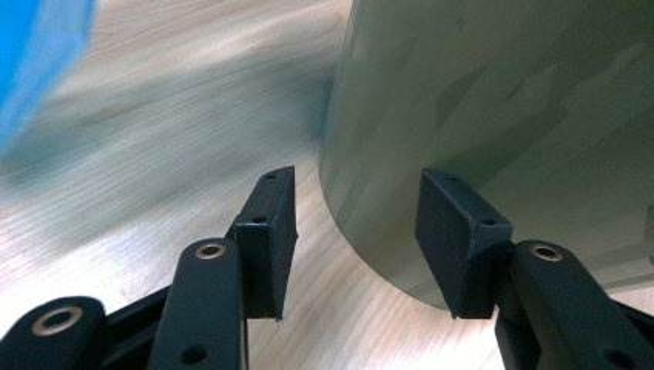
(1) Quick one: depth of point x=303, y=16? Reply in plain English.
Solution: 0.279 m.
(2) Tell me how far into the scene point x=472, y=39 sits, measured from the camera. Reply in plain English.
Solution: It's about 0.071 m away.
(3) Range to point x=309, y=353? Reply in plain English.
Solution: It's roughly 0.144 m from the lens.
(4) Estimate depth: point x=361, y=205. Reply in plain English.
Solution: Estimated at 0.153 m.
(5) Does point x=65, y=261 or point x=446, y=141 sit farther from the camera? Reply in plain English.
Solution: Point x=65, y=261, by depth.
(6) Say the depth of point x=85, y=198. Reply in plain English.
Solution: I'd say 0.155 m.
